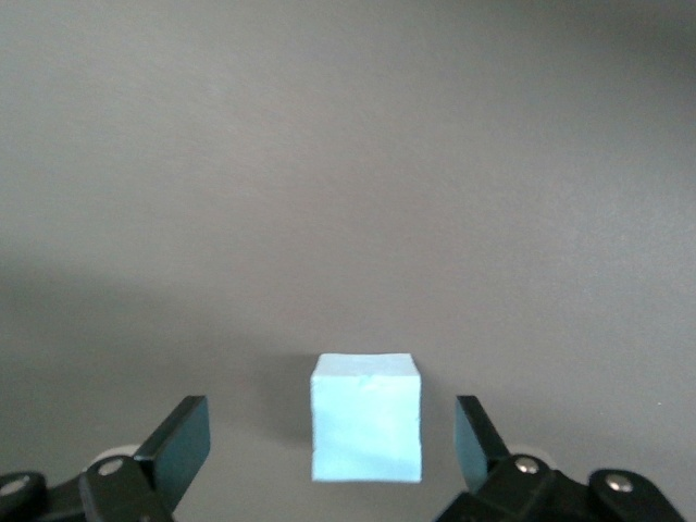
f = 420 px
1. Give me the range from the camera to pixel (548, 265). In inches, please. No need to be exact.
11 inches
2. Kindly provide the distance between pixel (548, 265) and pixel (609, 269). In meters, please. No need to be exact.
0.04 meters
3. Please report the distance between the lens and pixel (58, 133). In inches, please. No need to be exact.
11 inches
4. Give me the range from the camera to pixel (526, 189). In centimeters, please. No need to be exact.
29 centimeters
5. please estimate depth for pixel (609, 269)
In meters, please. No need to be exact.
0.29 meters
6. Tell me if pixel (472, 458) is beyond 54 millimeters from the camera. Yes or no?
yes
